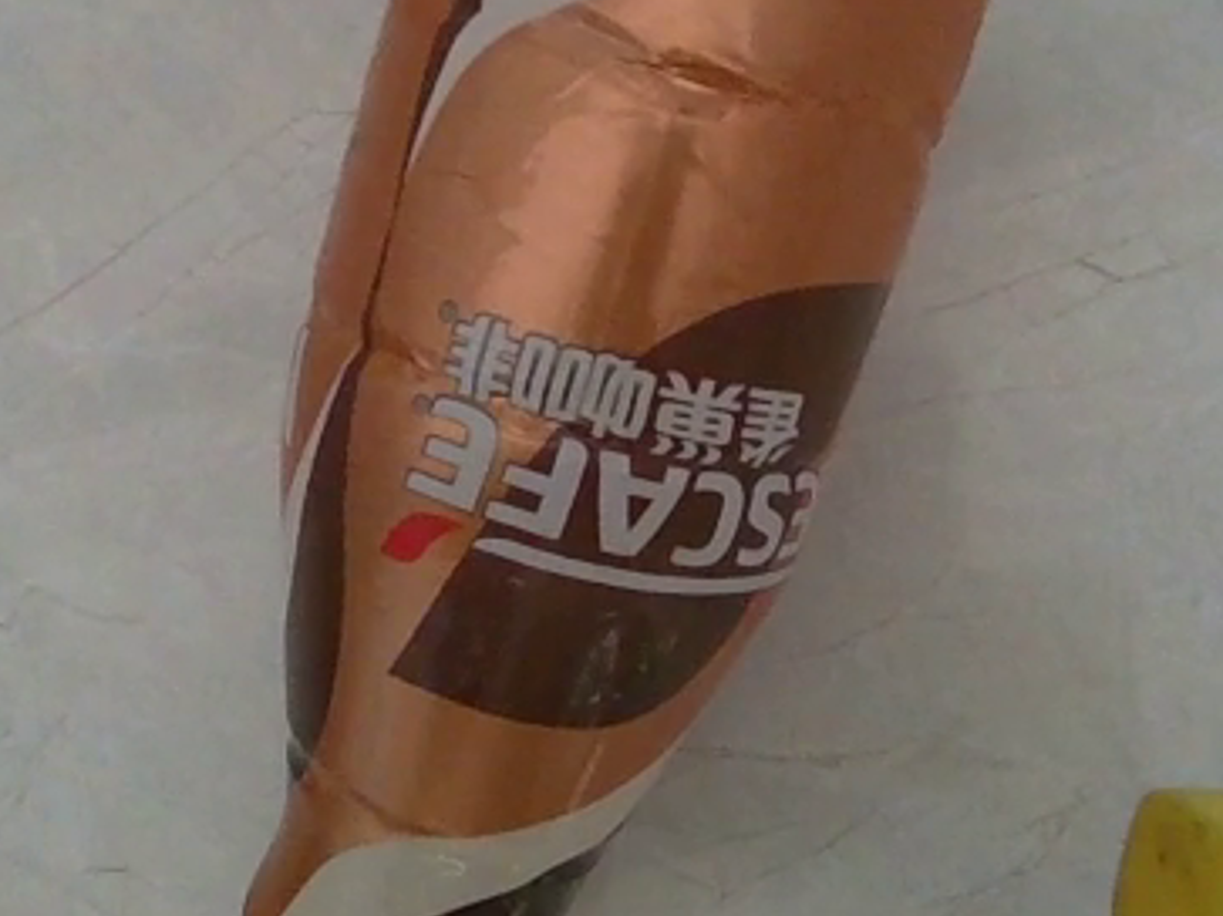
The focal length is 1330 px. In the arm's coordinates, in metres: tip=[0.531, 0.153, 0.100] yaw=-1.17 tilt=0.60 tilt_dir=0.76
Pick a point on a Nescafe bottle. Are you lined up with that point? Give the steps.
Nescafe bottle: pixel (601, 436)
Spot straight below the gripper: (595, 766)
Error right in the picture ≈ 0.002 m
Error up in the picture ≈ 0.032 m
Picture right, in the arm's axes = (cos(yaw), sin(yaw)) = (cos(-1.17), sin(-1.17)) = (0.390, -0.921)
Picture up, in the arm's axes = (-sin(yaw), cos(yaw)) = (0.921, 0.390)
Move = error right × picture right + error up × picture up = 0.002 × (0.390, -0.921) + 0.032 × (0.921, 0.390) = (0.030, 0.011) m
New position = tip + move = (0.531, 0.153) + (0.030, 0.011) = (0.561, 0.164) m
Distance to move = √(0.030² + 0.011²) = 0.032 m
Lined up (within 0.02 m)? 0.032 ≥ 0.02, so no
